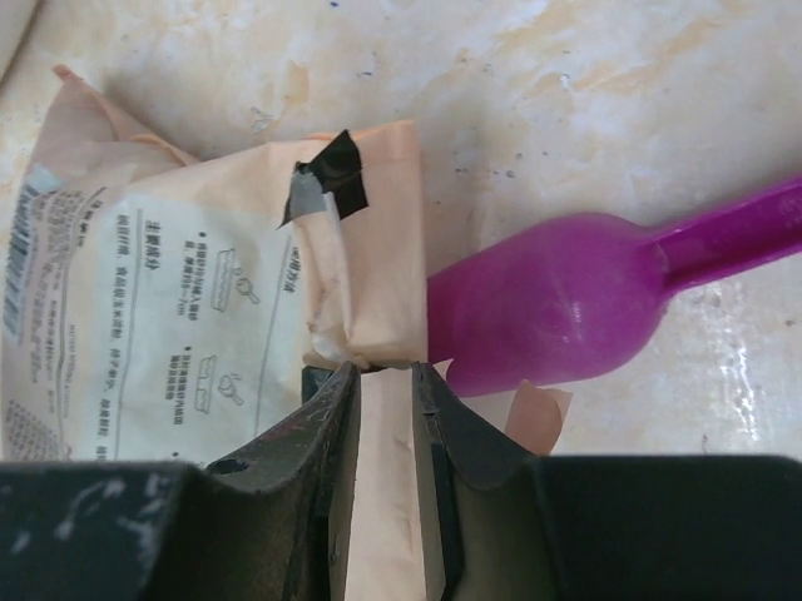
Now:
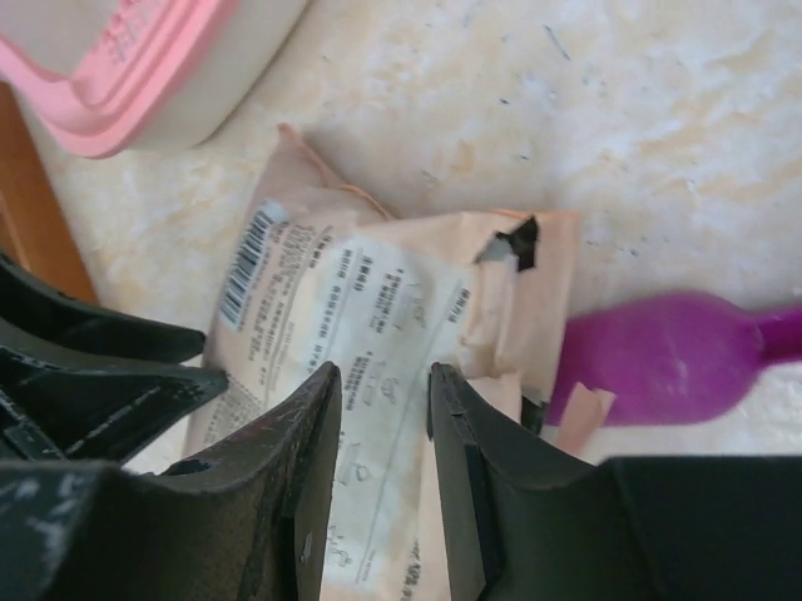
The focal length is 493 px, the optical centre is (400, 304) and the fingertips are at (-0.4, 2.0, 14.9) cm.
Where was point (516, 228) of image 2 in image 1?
[319, 153]
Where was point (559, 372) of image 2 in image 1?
[430, 338]
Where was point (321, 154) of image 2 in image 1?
[127, 104]
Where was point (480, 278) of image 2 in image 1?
[303, 230]
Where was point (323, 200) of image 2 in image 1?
[108, 157]
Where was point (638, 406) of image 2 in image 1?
[530, 365]
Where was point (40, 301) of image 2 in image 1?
out of view
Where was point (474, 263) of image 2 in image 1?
[287, 211]
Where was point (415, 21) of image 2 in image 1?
out of view
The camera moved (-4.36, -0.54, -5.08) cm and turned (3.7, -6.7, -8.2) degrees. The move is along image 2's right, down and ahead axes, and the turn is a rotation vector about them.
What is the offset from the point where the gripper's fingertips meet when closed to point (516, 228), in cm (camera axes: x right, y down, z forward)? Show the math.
Same point in image 1: (319, 153)
Lens distortion: small
Without the rotation = (319, 153) rotated by (-3.7, 6.7, 8.2) degrees = (398, 183)
Shift in x = 398 - 516 = -118 px
Pixels from centre = 398 - 400 = -2 px
Depth = (focal length * move right - pixels from centre * move ahead) / shift = (493 * (-4.36) - (-2) * (-5.08)) / (-118) = (-2149.48 - 10.16) / (-118) = -2159.64 / (-118) = 18.3 cm
Right of the camera = (x - centre x) * depth / focal length = (516 - 400) * 18.3 / 493 = 4.3 cm
Down from the camera = (y - centre y) * depth / focal length = (228 - 304) * 18.3 / 493 = -2.8 cm
Offset = (right, down, depth) - fingertips = (4.3, -2.8, 18.3) - (-0.4, 2.0, 14.9) = (4.7, -4.8, 3.4) cm
Would closing now pinch that exact spot? no
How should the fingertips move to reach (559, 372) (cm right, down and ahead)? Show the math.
Same point in image 1: (430, 338)
Lens distortion: small
Without the rotation = (430, 338) rotated by (-3.7, 6.7, 8.2) degrees = (481, 379)
Shift in x = 481 - 559 = -78 px
Pixels from centre = 481 - 400 = 81 px
Depth = (focal length * move right - pixels from centre * move ahead) / shift = (493 * (-4.36) - 81 * (-5.08)) / (-78) = (-2149.48 - (-411.48)) / (-78) = -1738 / (-78) = 22.3 cm
Right of the camera = (x - centre x) * depth / focal length = (559 - 400) * 22.3 / 493 = 7.2 cm
Down from the camera = (y - centre y) * depth / focal length = (372 - 304) * 22.3 / 493 = 3.1 cm
Offset = (right, down, depth) - fingertips = (7.2, 3.1, 22.3) - (-0.4, 2.0, 14.9) = (7.6, 1.1, 7.4) cm
Would closing now pinch that exact spot? no
